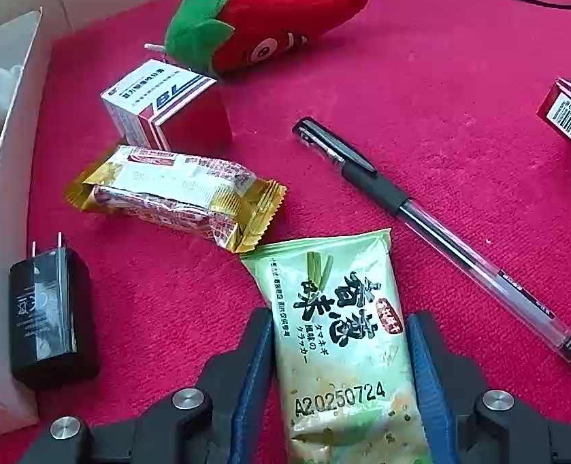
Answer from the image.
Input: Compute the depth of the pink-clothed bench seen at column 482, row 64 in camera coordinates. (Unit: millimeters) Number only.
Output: 217
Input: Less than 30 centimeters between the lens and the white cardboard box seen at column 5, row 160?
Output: Yes.
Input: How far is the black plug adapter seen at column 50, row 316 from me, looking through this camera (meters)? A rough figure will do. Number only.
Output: 0.12
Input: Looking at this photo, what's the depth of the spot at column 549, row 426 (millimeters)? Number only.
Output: 68
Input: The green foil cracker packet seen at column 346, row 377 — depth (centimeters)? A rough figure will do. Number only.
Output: 11
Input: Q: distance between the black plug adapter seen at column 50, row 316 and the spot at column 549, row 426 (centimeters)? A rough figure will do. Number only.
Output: 14
